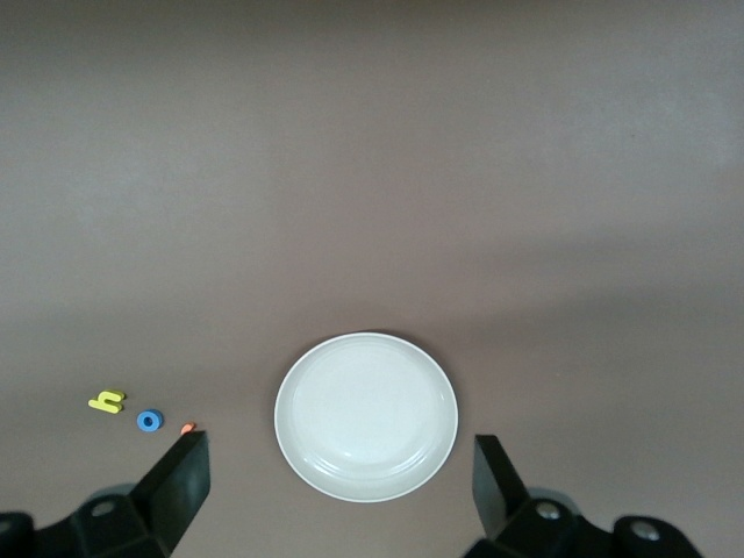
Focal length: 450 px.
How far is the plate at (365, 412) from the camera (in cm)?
48.9
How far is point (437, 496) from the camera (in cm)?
52.8
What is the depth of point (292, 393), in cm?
49.2
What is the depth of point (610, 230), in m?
0.475
